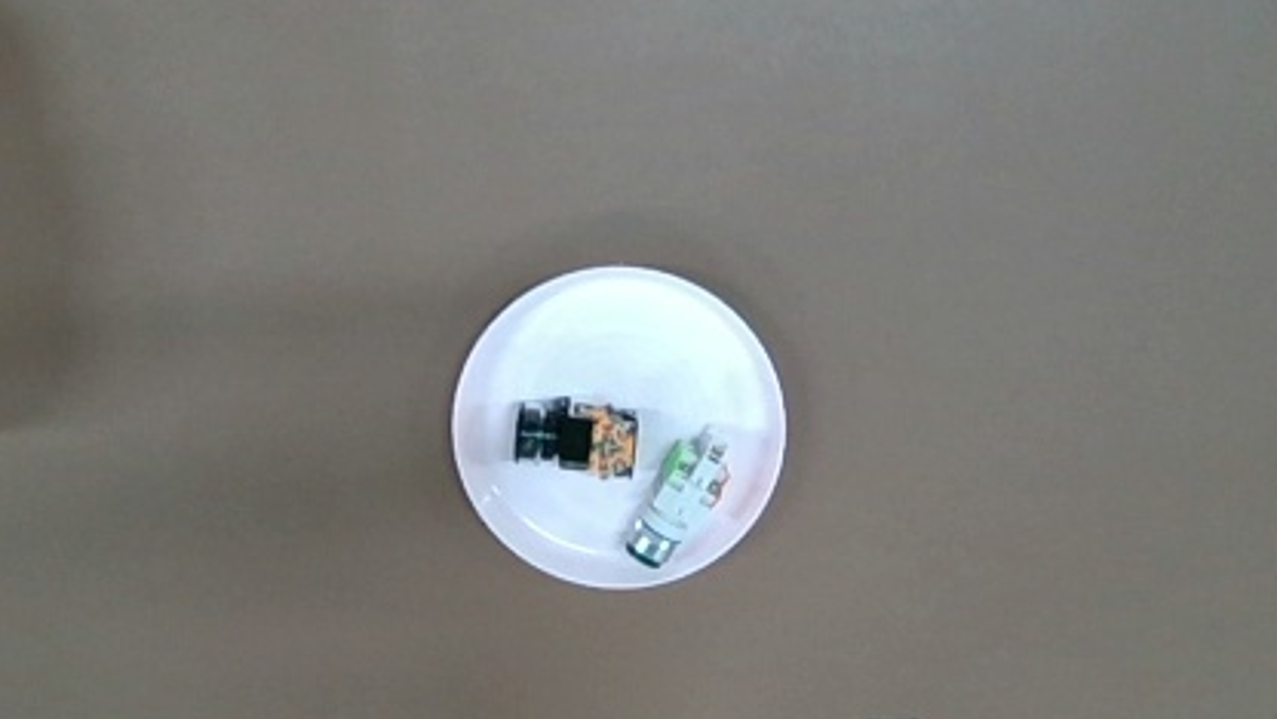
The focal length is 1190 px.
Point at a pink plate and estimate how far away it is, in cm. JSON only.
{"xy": [593, 345], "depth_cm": 66.3}
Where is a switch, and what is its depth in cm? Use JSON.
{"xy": [578, 437], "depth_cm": 64.8}
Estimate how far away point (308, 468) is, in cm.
68.8
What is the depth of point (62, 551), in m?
0.703
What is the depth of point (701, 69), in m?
0.640
